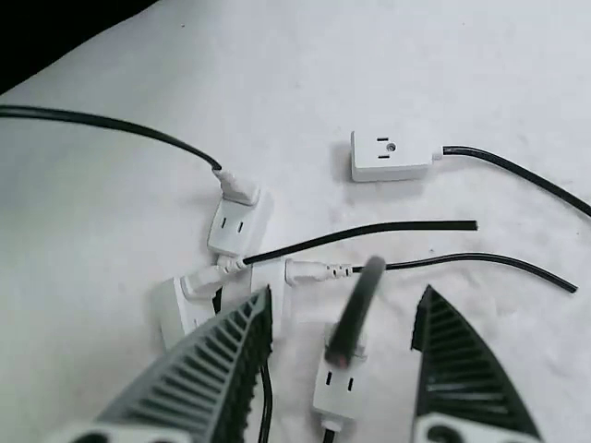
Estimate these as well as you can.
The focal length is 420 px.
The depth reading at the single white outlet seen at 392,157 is 24.8 cm.
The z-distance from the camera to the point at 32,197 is 29.1 cm.
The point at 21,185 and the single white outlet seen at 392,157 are 25.3 cm apart.
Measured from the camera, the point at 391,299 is 23.6 cm away.
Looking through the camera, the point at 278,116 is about 26.8 cm away.
